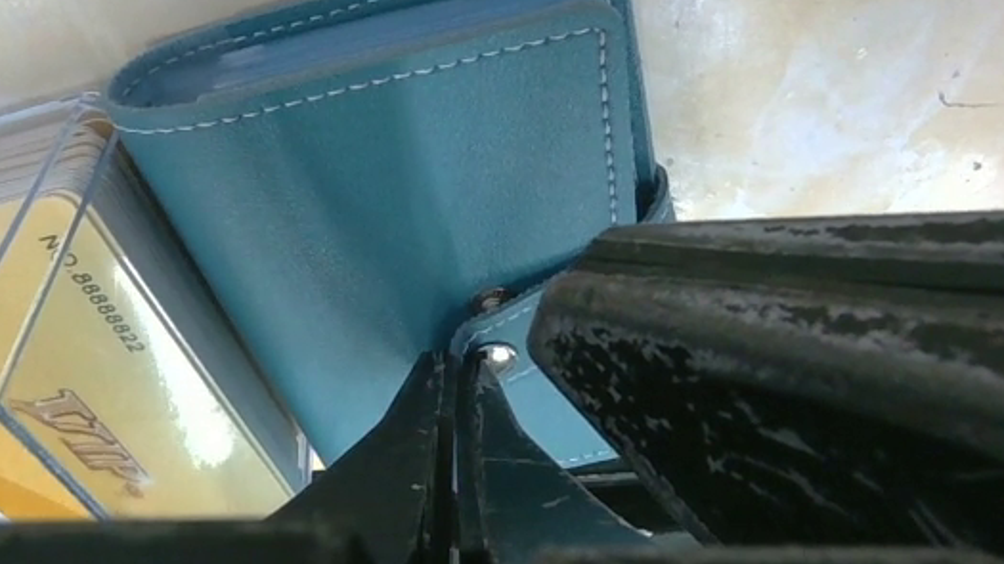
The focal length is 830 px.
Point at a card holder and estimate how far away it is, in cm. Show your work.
Pixel: (391, 182)
Edge pixels: (206, 276), (627, 19)
Apparent span = sqrt((627 - 206)^2 + (276 - 19)^2) = 493 px
True span: about 7.4 cm
Distance = focal length * true span / apparent span = 830 * 7.4 / 493 = 12.5 cm
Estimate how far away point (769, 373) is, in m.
0.052
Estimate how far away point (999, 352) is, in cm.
4.3
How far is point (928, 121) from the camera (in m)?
0.141
